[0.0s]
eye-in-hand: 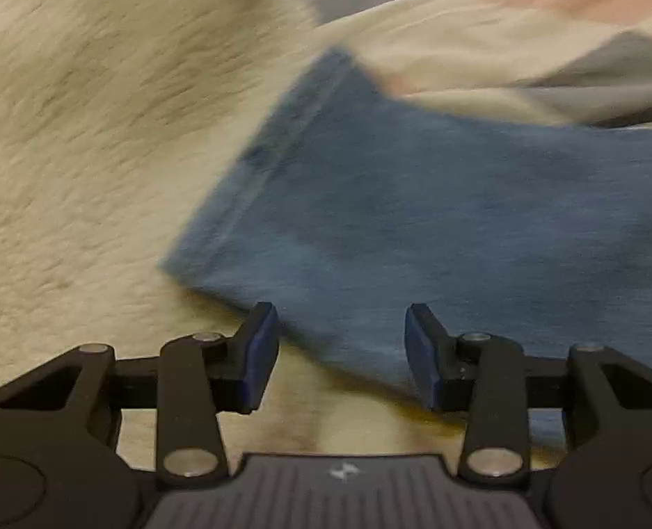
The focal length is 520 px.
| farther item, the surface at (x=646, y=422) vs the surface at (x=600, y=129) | the surface at (x=600, y=129) |
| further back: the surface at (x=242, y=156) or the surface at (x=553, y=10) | the surface at (x=553, y=10) |
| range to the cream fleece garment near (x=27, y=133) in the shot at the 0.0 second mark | 213 mm |
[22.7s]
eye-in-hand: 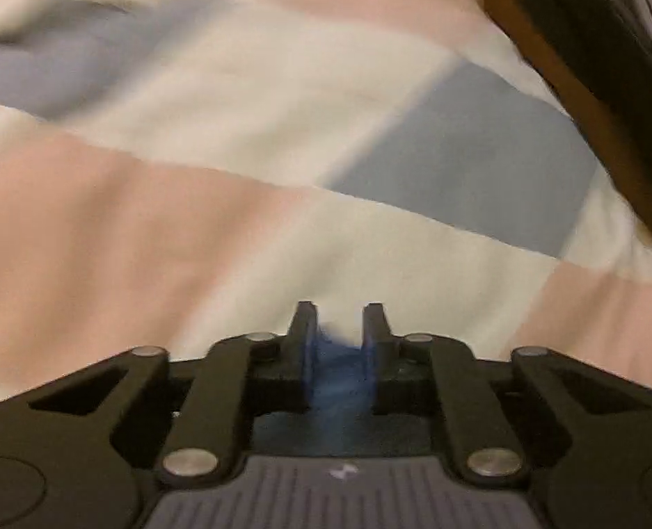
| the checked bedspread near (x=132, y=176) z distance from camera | 230 mm |
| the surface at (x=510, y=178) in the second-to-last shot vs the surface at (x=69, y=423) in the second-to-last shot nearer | the surface at (x=69, y=423) in the second-to-last shot |
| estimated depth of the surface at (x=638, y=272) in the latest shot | 285 mm |
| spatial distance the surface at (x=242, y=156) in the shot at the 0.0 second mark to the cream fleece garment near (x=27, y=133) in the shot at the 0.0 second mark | 106 mm |
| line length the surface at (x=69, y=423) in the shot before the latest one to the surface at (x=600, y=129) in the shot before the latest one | 250 mm |
